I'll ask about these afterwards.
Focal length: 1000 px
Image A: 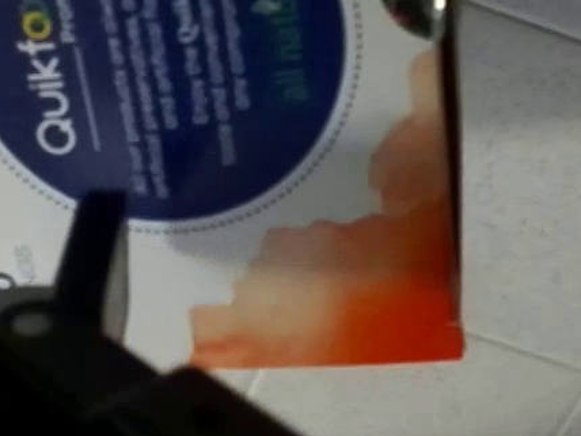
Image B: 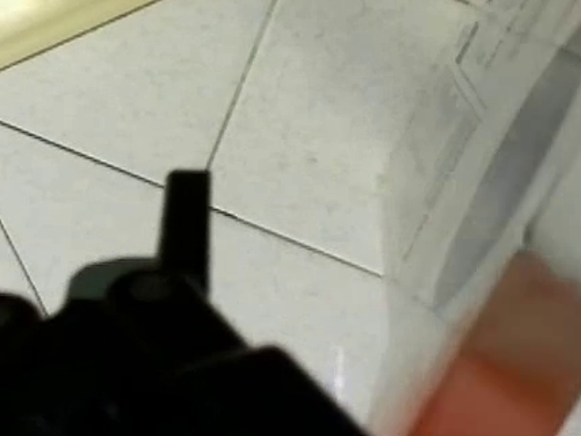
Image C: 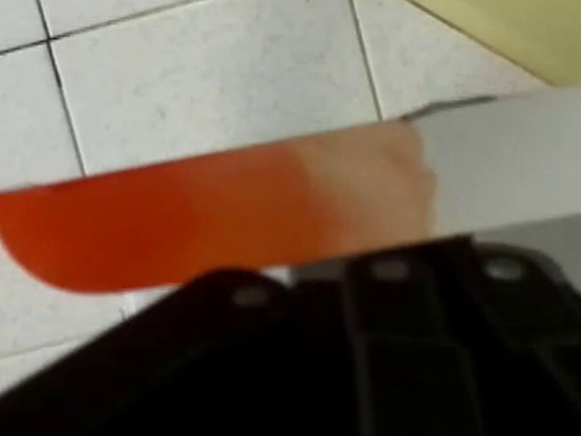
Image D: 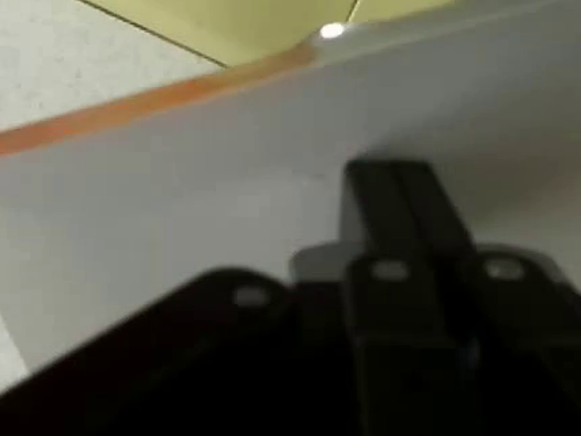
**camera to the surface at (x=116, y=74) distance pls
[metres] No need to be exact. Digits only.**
0.33

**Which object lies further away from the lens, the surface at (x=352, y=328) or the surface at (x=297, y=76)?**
surface at (x=297, y=76)

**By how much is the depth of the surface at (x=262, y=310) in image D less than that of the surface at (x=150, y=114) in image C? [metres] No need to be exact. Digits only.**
0.24

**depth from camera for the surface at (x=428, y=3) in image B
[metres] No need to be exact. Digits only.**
0.36

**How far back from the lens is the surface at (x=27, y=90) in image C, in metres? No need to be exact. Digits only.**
0.35

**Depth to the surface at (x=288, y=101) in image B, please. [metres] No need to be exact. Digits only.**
0.37

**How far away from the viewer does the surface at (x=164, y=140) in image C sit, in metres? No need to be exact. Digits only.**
0.36

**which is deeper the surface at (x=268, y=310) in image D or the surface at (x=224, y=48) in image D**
surface at (x=224, y=48) in image D

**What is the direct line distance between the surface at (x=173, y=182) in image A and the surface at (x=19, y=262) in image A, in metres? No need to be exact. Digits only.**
0.04

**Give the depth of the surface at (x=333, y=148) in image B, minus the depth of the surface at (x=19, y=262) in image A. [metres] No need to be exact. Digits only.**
0.20

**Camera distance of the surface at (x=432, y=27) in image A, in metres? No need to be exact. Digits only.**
0.16

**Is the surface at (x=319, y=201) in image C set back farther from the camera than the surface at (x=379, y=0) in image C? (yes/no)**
no

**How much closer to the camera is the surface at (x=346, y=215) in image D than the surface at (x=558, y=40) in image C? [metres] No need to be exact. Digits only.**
0.19

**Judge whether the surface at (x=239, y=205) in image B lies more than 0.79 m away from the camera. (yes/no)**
no

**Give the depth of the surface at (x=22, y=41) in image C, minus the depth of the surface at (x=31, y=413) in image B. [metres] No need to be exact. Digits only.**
0.24

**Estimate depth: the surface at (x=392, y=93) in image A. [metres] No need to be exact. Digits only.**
0.16

